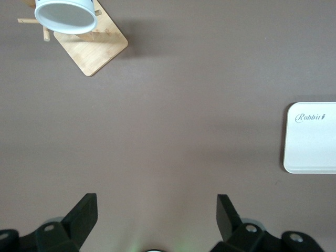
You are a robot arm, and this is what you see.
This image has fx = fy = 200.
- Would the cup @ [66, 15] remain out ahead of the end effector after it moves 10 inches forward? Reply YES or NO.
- NO
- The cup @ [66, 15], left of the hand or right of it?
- left
